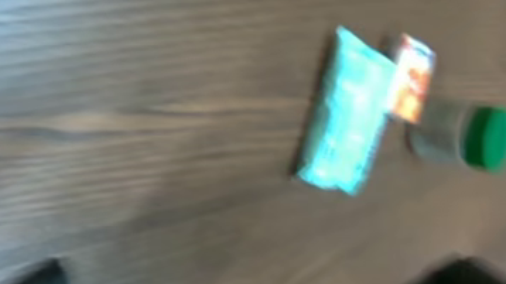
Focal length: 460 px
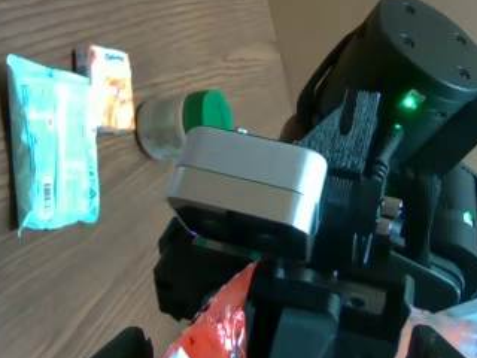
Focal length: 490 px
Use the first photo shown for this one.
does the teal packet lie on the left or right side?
Right.
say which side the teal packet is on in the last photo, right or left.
Left.
